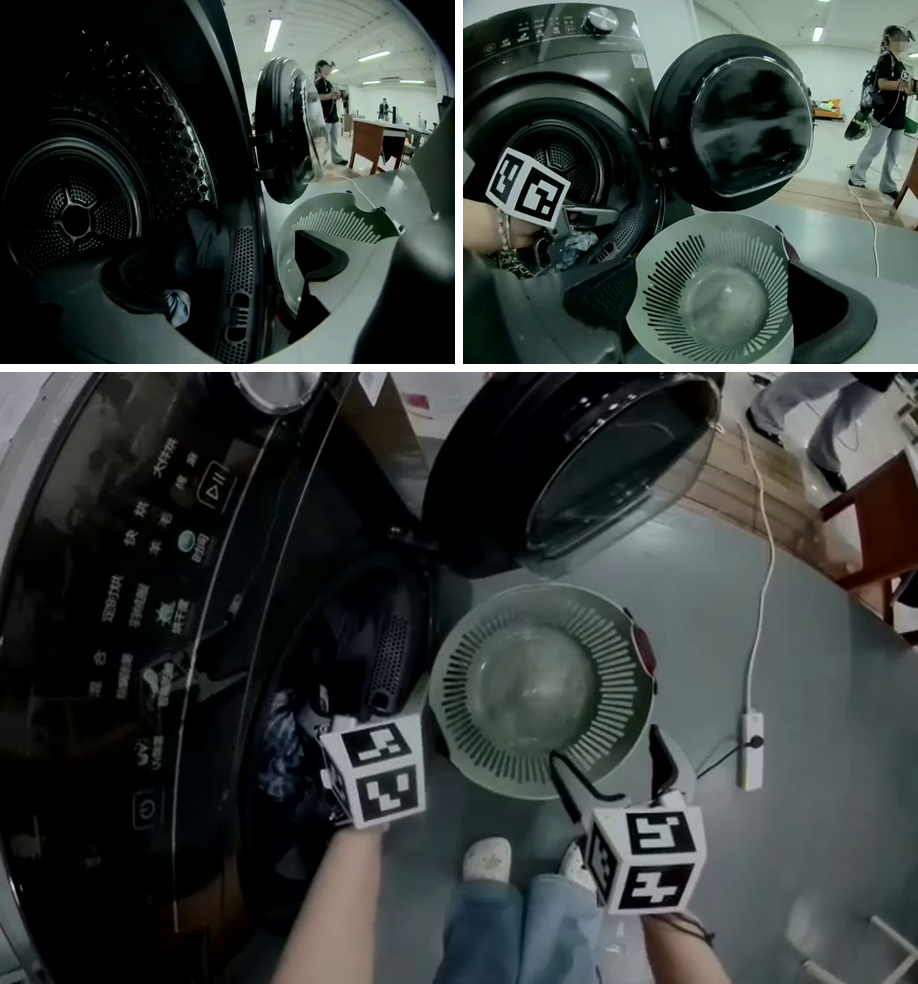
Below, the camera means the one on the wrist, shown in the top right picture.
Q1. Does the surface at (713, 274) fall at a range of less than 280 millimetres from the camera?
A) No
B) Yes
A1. A

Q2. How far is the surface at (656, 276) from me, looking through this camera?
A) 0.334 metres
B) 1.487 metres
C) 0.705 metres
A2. A

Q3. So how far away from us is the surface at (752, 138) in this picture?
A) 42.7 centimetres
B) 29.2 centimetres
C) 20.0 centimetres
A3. B

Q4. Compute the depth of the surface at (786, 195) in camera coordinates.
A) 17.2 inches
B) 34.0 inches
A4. B

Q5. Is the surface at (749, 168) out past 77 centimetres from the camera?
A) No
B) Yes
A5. A

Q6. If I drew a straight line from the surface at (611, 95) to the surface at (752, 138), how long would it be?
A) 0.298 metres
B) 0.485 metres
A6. A

